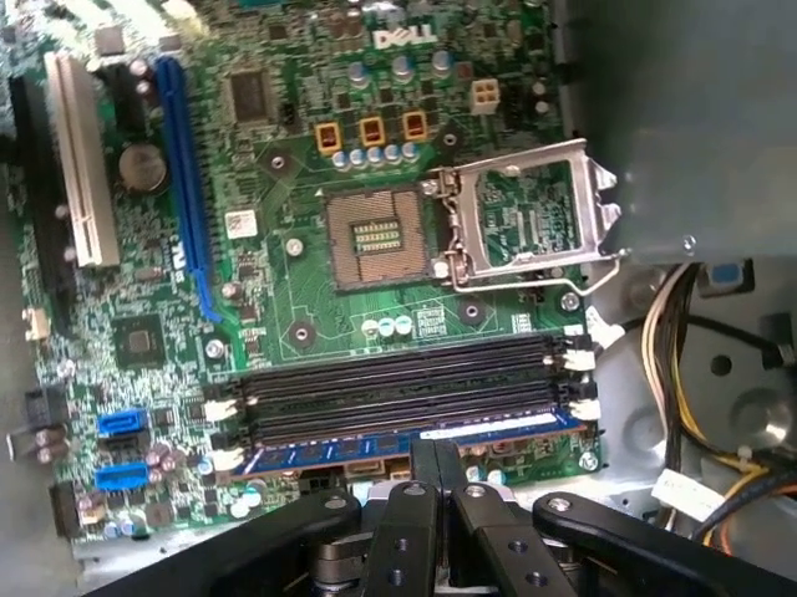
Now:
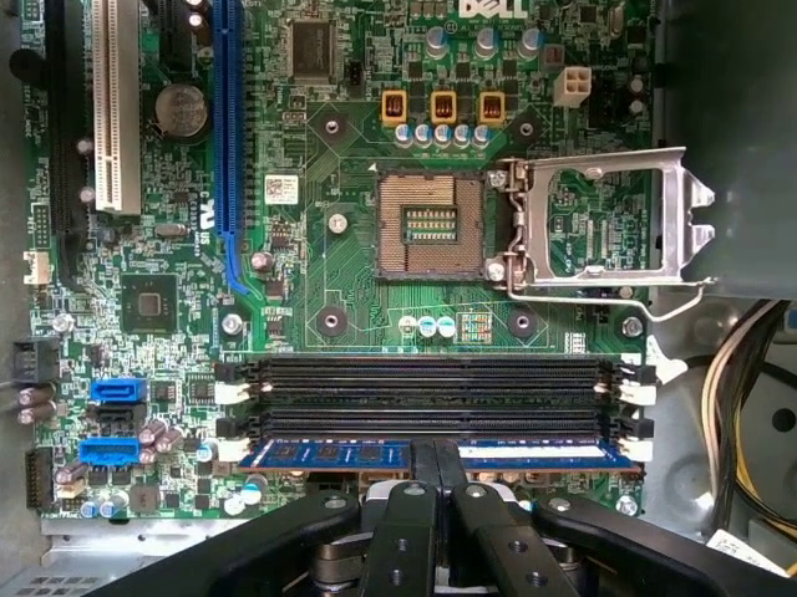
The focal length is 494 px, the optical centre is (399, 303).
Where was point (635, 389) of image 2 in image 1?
[575, 357]
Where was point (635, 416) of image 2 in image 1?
[585, 380]
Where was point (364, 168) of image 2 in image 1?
[311, 194]
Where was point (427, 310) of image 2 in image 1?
[386, 312]
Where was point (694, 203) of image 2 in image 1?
[600, 186]
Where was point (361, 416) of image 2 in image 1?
[340, 414]
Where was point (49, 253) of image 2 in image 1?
[44, 309]
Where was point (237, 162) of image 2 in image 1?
[198, 205]
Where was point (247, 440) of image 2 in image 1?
[239, 450]
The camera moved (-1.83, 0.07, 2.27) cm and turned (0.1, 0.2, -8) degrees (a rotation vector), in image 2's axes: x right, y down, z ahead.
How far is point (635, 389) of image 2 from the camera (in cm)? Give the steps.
In image 1: (575, 357)
Lens distortion: small
With the camera's turn undone = (575, 357) rotated by (-0.1, -0.2, 8) degrees = (564, 382)
Shift in x = 564 − 635 = -71 px
Pixels from centre = 564 − 399 = 165 px
Depth = (focal length × move right − pixels from centre × move ahead) / shift = (494 × (-1.83) − 165 × 2.27) / (-71) = (-904.02 − 374.55) / (-71) = -1278.57 / (-71) = 18.0 cm
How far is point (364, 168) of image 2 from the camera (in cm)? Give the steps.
In image 1: (311, 194)
Lens distortion: small
With the camera's turn undone = (311, 194) rotated by (-0.1, -0.2, 8) degrees = (325, 184)
Shift in x = 325 − 364 = -39 px
Pixels from centre = 325 − 399 = -74 px
Depth = (focal length × move right − pixels from centre × move ahead) / shift = (494 × (-1.83) − (-74) × 2.27) / (-39) = (-904.02 − (-167.98)) / (-39) = -736.04 / (-39) = 18.9 cm
